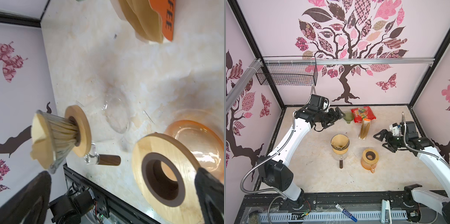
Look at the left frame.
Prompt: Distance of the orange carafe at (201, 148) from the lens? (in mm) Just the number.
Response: 235

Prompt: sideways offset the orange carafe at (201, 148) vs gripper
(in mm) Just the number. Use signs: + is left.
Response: -130

